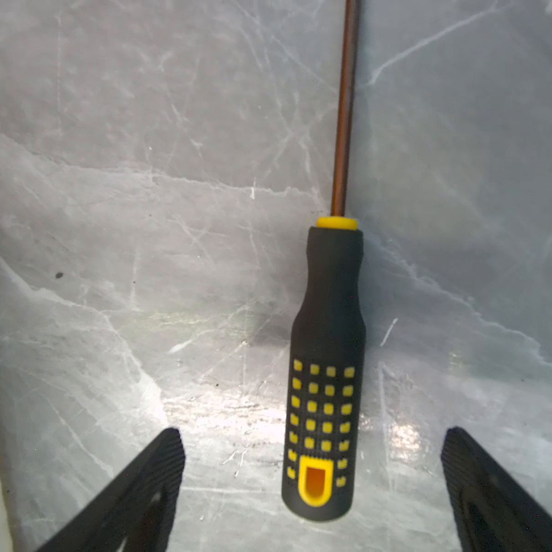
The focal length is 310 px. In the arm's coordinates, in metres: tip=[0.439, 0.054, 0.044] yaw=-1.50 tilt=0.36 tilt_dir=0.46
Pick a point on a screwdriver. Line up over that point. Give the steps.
Screwdriver: at (326, 349)
Where the gripper would land: (317, 436)
Gap right in the picture ≈ 0.003 m
Gap up in the picture ≈ 0.026 m
Picture right, in the arm's axes = (cos(yaw), sin(yaw)) = (cos(-1.50), sin(-1.50)) = (0.071, -0.997)
Picture up, in the arm's axes = (-sin(yaw), cos(yaw)) = (0.997, 0.071)
Move = gap right * picture right + gap up * picture up = 0.003 * (0.071, -0.997) + 0.026 * (0.997, 0.071) = (0.026, -0.001) m
New position = tip + move = (0.439, 0.054) + (0.026, -0.001) = (0.465, 0.053) m
Distance to move = sqrt(0.026^2 + (-0.001)^2) = 0.026 m
Already lined up (within 0.02 m)? 0.026 >= 0.02, so no
